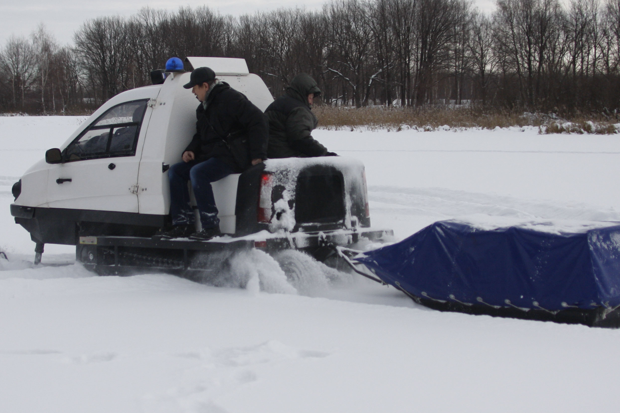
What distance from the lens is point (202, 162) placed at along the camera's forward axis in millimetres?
6305

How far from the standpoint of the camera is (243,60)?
7.55 m

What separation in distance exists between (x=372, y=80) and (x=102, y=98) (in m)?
30.7

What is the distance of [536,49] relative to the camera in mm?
63275

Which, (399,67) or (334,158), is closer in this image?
(334,158)

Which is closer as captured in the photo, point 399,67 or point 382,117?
point 382,117

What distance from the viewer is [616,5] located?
60.3m

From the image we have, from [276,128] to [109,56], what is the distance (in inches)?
2868

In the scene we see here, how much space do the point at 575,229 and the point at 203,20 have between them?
244ft

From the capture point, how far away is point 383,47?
65366mm

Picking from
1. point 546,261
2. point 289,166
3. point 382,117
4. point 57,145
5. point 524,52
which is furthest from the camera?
point 524,52

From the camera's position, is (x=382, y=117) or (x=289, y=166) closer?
(x=289, y=166)

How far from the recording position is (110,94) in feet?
236

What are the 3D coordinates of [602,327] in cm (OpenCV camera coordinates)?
(207, 85, 501)

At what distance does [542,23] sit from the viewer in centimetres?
6156

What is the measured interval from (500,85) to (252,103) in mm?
35271

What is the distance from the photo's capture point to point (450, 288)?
5341mm

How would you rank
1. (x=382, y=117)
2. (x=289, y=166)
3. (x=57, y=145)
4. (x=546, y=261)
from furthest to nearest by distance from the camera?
1. (x=382, y=117)
2. (x=57, y=145)
3. (x=289, y=166)
4. (x=546, y=261)

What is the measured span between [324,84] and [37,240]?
65521mm

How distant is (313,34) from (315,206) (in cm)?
6685

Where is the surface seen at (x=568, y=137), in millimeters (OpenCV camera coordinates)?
(8792, -2366, 23799)

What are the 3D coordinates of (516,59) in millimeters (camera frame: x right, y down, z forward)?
(18455, -13183, 62115)

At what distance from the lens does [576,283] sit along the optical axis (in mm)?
4804
